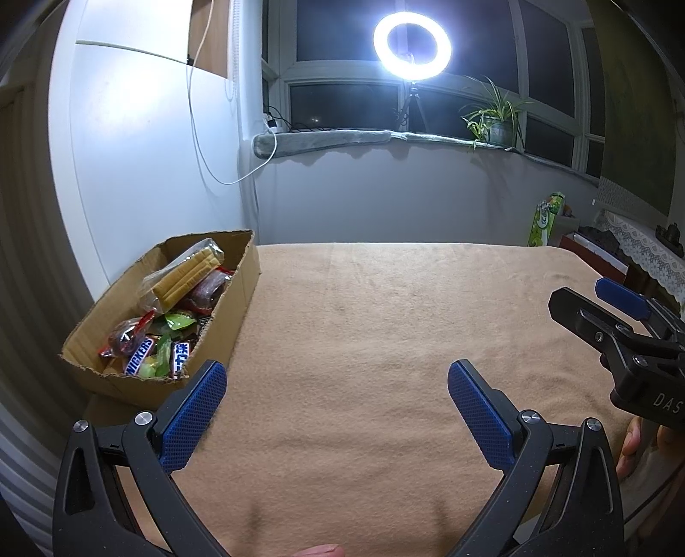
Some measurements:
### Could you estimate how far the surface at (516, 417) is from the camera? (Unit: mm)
62

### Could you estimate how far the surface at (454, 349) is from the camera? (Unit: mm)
239

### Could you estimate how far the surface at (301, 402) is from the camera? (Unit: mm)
197

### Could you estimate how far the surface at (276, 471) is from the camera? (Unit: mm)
145

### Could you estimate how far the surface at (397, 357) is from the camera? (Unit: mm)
235

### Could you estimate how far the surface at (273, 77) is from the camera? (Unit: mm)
1083

